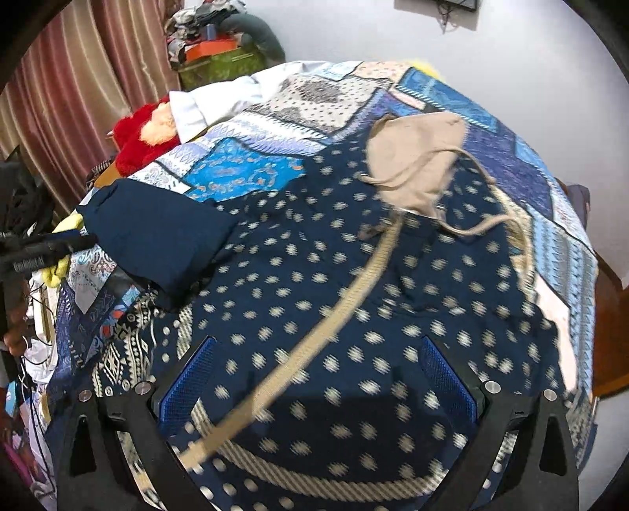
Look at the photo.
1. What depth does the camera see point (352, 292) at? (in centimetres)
around 21.4 centimetres
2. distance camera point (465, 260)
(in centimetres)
around 19.0 centimetres
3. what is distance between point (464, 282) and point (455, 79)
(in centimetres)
around 129.8 centimetres
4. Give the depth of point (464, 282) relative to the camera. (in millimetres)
around 185 millimetres
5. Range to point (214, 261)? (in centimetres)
around 25.9 centimetres
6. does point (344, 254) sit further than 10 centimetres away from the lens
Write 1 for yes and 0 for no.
1
